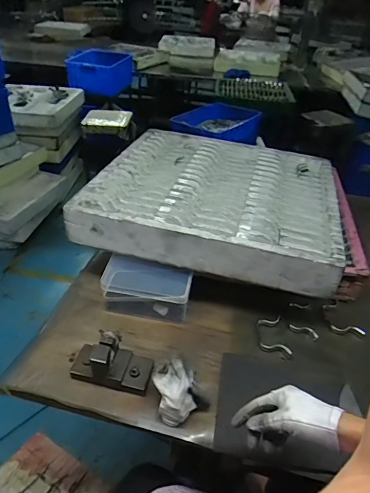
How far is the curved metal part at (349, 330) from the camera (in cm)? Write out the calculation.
Opposite edges: (329, 329), (366, 332)
Actual size ≈ 7.5 cm
Size in pixels = √((366 − 329)² + (332 − 329)²) = 37 px
Focal length ≈ 390 px
Distance = focal length × actual size / size in pixels = 390 × 7.5 / 37 = 79.1 cm
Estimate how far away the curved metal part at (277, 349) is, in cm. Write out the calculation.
Opposite edges: (258, 345), (292, 351)
Actual size ≈ 6.4 cm
Size in pixels = √((292 − 258)² + (351 − 345)²) = 35 px
Distance = focal length × actual size / size in pixels = 390 × 6.4 / 35 = 71.3 cm
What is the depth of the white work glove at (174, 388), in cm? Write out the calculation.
Opposite edges: (167, 359), (180, 425)
Actual size ≈ 10.6 cm
Size in pixels = √((180 − 167)² + (425 − 359)²) = 67 px
Distance = focal length × actual size / size in pixels = 390 × 10.6 / 67 = 61.7 cm
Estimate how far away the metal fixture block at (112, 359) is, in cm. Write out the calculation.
Opposite edges: (79, 351), (151, 372)
Actual size ≈ 12.7 cm
Size in pixels = √((151 − 79)² + (372 − 351)²) = 75 px
Distance = focal length × actual size / size in pixels = 390 × 12.7 / 75 = 66.0 cm
